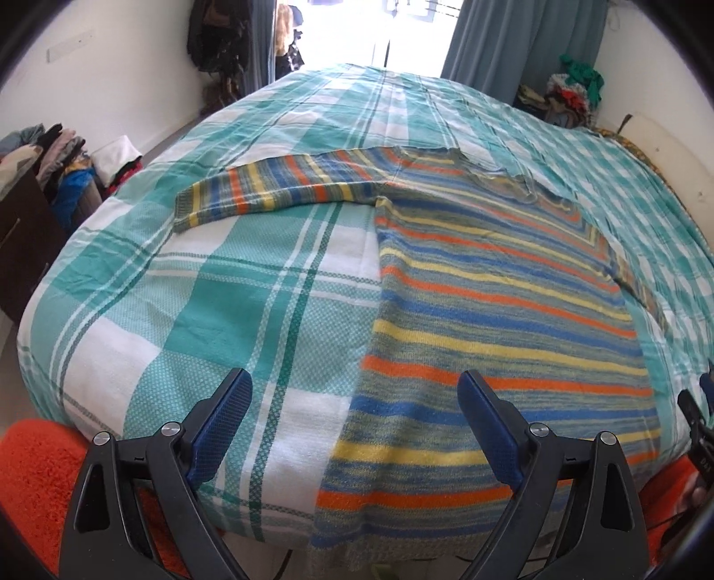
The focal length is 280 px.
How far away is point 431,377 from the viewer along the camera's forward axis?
0.155 metres

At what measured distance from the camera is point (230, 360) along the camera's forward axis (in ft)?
0.513

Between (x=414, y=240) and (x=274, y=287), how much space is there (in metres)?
0.143

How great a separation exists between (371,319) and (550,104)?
2.613 meters

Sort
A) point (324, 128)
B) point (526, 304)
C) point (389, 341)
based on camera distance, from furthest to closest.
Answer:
point (324, 128) → point (526, 304) → point (389, 341)

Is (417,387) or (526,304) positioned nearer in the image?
(417,387)

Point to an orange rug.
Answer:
(35, 482)

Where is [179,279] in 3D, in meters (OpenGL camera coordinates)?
(-0.148, 0.014, -0.200)

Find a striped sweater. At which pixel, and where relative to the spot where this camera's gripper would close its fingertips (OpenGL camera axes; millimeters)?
(491, 285), offset (123, 44, -93)

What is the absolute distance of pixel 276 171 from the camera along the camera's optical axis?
0.314m

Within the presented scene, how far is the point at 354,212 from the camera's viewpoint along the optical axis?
280 millimetres

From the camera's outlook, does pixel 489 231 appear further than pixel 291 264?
Yes

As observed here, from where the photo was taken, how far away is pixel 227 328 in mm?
175

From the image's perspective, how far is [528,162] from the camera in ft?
1.637

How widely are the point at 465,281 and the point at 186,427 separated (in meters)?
0.222

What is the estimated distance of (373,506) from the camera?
0.111 meters

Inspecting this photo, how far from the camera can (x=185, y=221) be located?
9.50 inches

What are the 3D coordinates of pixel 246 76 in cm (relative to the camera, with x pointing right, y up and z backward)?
(-85.0, 176.1, -155.8)

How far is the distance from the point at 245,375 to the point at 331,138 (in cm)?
39.9
